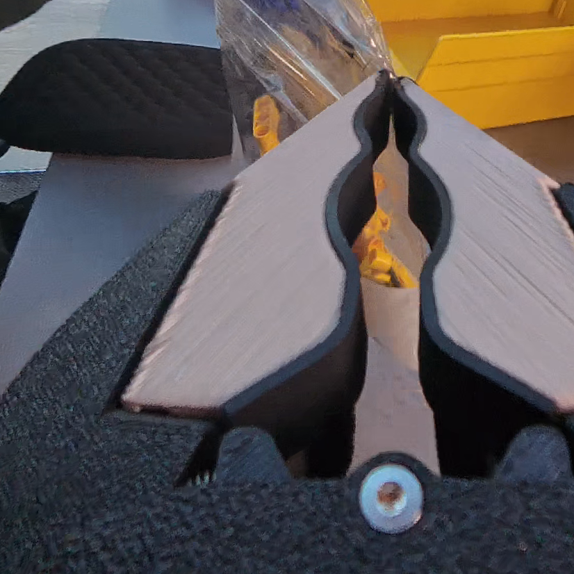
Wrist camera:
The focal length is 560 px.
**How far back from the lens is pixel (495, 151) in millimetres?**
97

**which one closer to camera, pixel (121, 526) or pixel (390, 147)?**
pixel (121, 526)

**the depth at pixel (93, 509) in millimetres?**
67

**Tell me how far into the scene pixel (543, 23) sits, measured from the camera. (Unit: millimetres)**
539

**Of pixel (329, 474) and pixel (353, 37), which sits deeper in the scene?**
pixel (329, 474)

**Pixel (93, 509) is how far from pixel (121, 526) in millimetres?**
7

